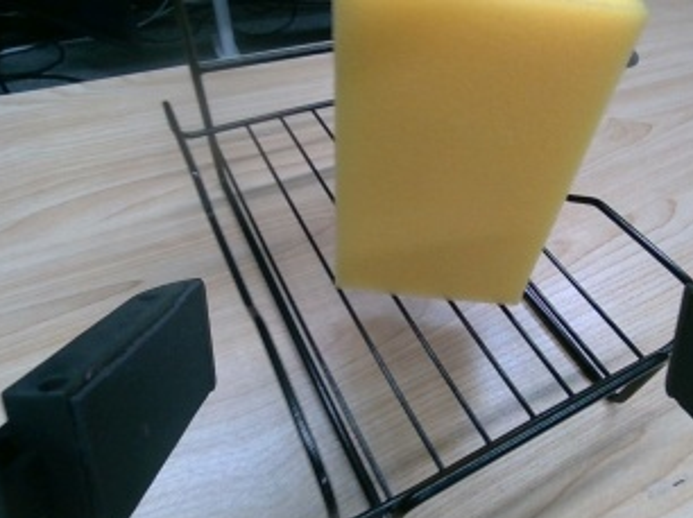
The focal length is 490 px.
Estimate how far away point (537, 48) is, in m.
0.112
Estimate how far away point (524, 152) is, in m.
0.133
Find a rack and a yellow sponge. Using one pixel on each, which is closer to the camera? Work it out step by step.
Rack: pixel (478, 372), depth: about 20.9 cm
Yellow sponge: pixel (478, 80), depth: about 11.8 cm
Comparison: 11.8 < 20.9
Closer to the camera: yellow sponge
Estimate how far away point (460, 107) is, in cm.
12.4
